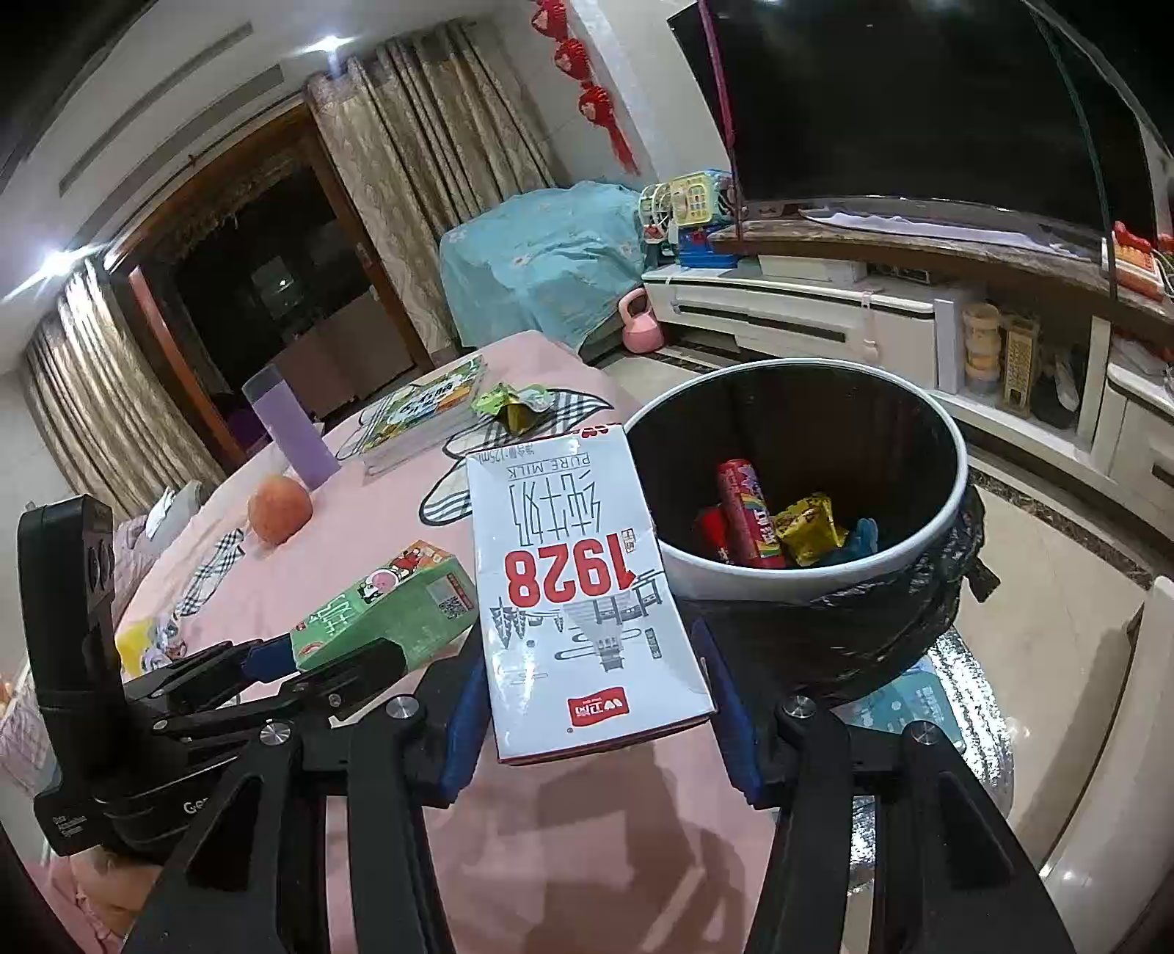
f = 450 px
The yellow wrapper located at (805,528) appears at a camera distance of 12 inches.
From the look of it, the trash bin is 11 inches from the camera.
